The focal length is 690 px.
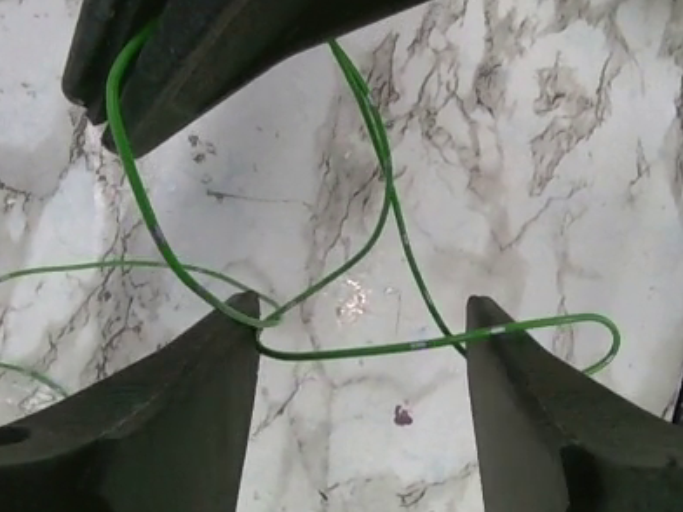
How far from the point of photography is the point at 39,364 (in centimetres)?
25.7

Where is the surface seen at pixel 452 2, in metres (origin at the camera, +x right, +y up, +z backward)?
(0.053, 0.122, -0.319)

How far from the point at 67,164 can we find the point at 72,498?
0.224 meters

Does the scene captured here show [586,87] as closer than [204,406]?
No

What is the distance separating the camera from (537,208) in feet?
1.062

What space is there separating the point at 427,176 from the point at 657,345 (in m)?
0.150

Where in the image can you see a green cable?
(370, 352)

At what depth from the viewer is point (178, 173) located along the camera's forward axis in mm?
276

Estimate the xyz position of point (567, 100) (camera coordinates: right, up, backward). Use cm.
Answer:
(11.4, 7.9, -33.4)

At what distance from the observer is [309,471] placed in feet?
0.926

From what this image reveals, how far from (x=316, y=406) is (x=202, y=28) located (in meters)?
0.224

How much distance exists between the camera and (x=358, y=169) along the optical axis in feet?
0.979

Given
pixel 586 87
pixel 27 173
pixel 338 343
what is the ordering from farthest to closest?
pixel 586 87 → pixel 338 343 → pixel 27 173

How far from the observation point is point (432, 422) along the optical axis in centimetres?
29.9

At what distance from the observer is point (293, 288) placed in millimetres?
286

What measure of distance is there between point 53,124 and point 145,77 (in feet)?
0.648

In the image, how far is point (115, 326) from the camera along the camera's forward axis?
0.265m

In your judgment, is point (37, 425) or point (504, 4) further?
point (504, 4)
